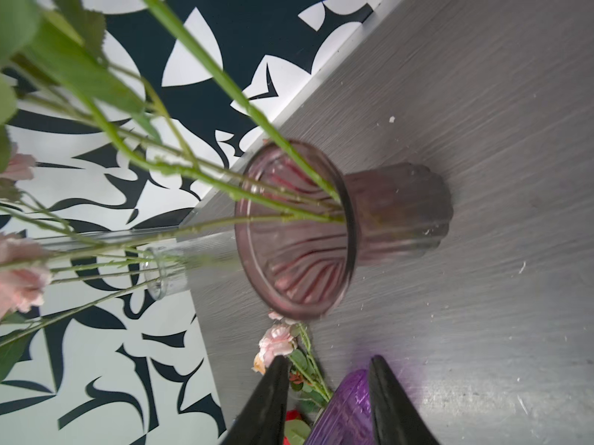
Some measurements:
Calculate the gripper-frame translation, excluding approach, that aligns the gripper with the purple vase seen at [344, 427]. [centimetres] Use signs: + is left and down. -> (-1.7, 23.9)
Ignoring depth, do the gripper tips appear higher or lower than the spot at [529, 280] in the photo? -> lower
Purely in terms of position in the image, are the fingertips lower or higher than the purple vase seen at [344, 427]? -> higher
